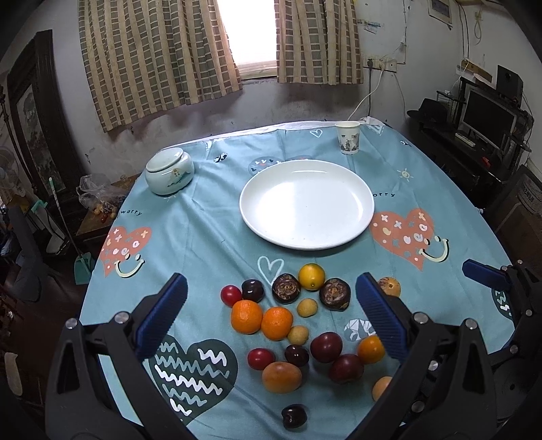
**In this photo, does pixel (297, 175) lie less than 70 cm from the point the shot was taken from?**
Yes

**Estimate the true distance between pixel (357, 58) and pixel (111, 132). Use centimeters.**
150 cm

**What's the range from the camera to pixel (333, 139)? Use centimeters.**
59 cm

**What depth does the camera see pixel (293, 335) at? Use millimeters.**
221 mm

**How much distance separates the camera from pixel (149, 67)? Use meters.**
0.75 m

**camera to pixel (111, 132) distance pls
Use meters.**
0.97 m

